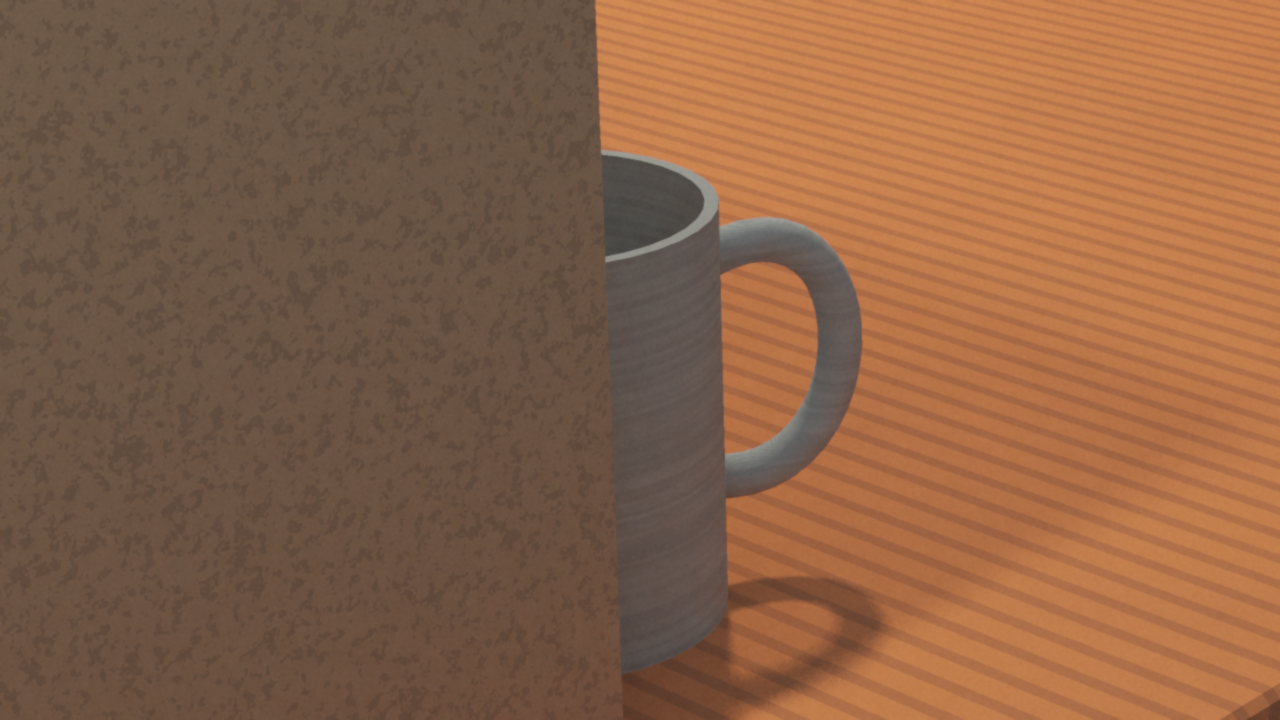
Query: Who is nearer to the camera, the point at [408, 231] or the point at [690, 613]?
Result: point at [408, 231]
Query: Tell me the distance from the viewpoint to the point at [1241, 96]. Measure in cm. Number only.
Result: 101.6
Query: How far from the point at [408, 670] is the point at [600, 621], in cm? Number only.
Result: 4.5
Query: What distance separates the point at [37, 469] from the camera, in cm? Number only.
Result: 50.6
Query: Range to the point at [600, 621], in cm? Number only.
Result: 59.7
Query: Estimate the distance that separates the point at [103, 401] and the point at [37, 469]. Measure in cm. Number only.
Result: 1.6
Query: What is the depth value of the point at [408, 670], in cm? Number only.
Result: 56.9
